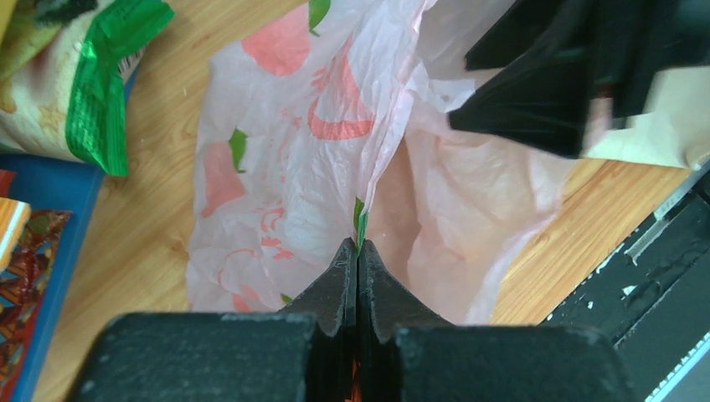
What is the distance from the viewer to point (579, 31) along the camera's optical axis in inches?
5.78

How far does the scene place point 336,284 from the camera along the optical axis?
0.095m

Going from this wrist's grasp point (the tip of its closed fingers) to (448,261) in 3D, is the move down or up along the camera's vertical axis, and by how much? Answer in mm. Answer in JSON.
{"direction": "down", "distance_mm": 29}

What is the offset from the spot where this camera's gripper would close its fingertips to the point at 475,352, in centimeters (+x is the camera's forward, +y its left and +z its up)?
(-11.7, -1.2, 0.4)

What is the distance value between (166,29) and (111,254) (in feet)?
0.771

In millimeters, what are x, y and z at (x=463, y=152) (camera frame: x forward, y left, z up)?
(270, -76, 39)

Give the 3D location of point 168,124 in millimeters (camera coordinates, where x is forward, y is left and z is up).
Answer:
(362, 194, 81)

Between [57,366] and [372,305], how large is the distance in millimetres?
396

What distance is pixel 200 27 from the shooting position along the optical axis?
14.82 inches

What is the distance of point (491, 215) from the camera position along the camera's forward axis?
276mm

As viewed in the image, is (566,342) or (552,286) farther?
(552,286)

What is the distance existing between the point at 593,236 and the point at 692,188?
122 mm

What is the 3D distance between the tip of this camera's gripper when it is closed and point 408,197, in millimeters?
176

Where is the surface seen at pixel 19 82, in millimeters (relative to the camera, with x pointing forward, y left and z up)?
(251, 240, 86)

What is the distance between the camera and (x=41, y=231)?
1.017 feet

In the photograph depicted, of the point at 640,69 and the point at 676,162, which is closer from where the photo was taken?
the point at 640,69

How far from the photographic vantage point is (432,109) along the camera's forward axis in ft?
0.838

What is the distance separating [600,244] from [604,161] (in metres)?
0.087

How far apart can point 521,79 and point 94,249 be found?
0.388 metres

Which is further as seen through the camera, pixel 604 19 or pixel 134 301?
pixel 134 301

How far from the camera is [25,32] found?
262 mm

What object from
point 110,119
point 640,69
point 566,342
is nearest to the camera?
point 566,342

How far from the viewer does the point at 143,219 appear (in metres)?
0.349

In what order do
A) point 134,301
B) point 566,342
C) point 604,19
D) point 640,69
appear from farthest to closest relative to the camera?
point 134,301 → point 640,69 → point 604,19 → point 566,342

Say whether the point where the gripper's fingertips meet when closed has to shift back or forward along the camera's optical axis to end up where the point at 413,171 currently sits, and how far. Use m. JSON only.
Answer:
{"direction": "forward", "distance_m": 0.153}

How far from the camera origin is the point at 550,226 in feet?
1.188

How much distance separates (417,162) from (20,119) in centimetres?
28.9
